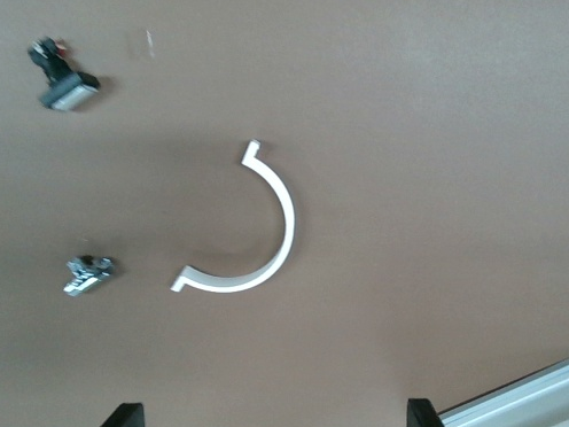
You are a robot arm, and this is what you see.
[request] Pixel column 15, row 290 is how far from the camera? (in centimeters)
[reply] That's 54.0 cm.
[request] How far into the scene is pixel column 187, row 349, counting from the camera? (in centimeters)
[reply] It's about 55.2 cm away.
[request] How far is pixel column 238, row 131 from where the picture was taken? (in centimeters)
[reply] Somewhere near 48.0 cm.
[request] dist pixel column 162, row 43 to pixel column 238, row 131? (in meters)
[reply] roughly 0.113 m
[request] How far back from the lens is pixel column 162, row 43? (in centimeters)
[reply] Looks like 46.1 cm.
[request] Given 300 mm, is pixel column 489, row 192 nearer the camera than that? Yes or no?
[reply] no
